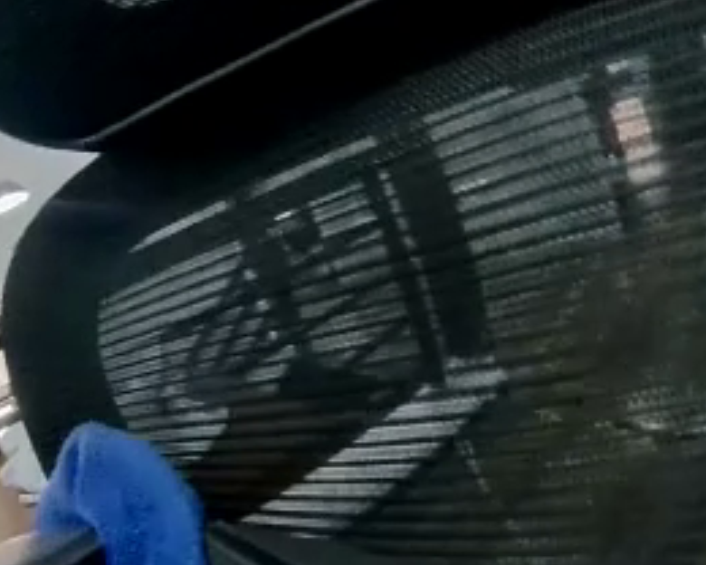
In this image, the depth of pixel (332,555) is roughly 76 mm.
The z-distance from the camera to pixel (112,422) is 127 mm.
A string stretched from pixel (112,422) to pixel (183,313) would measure 55 mm.
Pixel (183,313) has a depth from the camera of 119 mm.
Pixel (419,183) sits 103 mm from the camera.
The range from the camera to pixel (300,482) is 111 mm.
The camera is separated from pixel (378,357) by 106 mm.
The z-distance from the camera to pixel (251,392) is 114 mm.
